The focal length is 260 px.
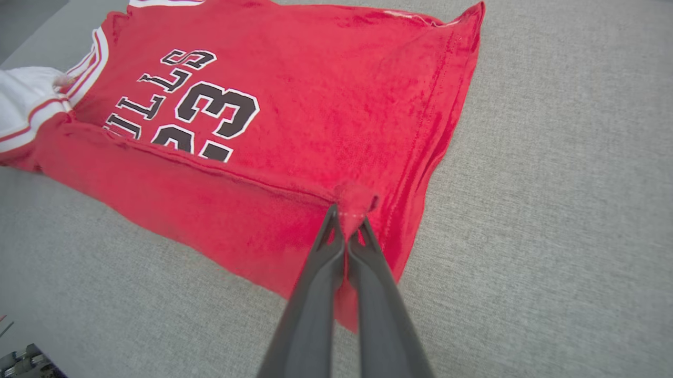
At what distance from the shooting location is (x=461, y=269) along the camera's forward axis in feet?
0.489

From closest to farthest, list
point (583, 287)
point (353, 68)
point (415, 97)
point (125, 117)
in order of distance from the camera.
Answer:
point (583, 287) < point (415, 97) < point (353, 68) < point (125, 117)

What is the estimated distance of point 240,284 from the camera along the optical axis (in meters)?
0.170

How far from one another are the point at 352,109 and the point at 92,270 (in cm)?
24.4

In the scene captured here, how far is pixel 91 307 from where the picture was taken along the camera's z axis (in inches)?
7.60

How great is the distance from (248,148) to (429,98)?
141 mm

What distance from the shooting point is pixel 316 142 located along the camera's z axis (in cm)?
19.3

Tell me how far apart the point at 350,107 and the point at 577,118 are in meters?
0.158

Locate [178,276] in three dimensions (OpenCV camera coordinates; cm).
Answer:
(-11.0, 6.3, 18.2)

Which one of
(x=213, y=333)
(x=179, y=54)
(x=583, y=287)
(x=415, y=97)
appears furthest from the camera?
(x=179, y=54)

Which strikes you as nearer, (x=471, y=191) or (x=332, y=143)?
(x=471, y=191)

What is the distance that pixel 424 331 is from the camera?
14.2 cm

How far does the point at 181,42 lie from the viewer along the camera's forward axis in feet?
0.907

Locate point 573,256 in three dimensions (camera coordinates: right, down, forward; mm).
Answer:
(135, 39, 141)

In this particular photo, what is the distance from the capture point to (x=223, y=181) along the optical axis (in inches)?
7.23

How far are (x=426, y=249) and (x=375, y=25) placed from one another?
20.0cm

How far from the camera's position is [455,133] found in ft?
0.596

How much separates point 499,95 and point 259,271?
0.209 m

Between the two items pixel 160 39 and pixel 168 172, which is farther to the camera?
pixel 160 39

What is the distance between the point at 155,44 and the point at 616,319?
17.51 inches

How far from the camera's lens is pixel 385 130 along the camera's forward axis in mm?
187

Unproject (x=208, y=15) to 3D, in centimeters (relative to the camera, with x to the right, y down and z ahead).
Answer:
(-14.1, -19.3, 28.6)
